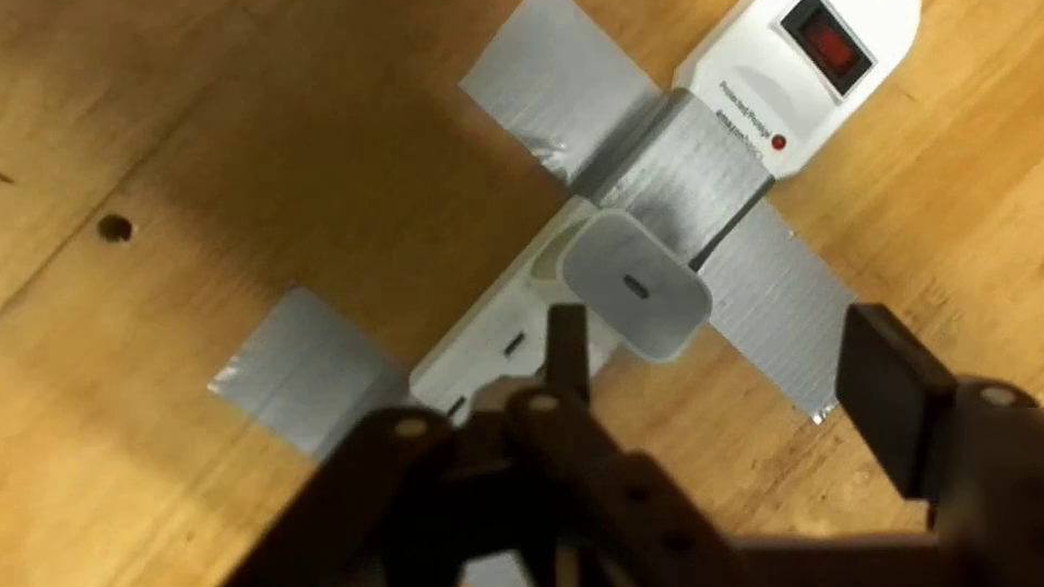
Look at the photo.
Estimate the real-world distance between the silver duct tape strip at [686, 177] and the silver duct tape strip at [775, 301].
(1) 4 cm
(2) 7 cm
(2)
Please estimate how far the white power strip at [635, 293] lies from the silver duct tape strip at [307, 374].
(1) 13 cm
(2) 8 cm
(1)
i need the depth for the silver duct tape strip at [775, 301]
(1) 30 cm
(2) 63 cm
(1)
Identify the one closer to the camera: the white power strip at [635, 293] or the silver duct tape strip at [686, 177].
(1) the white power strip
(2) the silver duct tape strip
(1)
